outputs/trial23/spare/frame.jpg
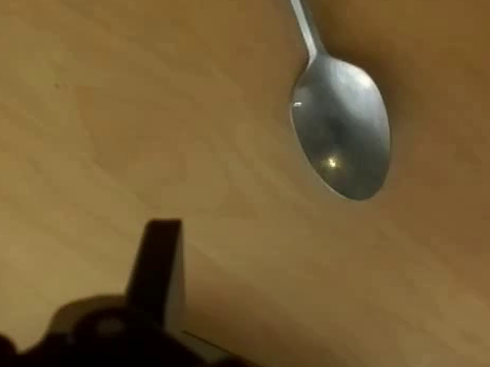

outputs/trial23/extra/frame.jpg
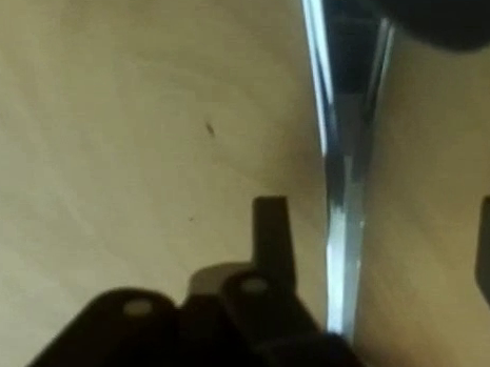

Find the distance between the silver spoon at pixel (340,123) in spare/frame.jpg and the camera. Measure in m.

0.336

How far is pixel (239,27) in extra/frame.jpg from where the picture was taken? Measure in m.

0.154

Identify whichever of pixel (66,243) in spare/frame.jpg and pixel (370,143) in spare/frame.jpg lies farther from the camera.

pixel (66,243) in spare/frame.jpg

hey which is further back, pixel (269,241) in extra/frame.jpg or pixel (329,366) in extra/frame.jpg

pixel (269,241) in extra/frame.jpg

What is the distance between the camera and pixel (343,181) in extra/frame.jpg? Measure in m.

0.169

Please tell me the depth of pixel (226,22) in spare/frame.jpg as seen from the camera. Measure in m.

0.328

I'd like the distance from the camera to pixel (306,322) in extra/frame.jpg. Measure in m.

0.115

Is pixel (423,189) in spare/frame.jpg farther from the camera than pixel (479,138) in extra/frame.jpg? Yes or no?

yes

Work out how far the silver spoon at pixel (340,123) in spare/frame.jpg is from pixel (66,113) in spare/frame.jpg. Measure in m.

0.125

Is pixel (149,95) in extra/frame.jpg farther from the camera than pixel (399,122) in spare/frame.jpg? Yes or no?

no

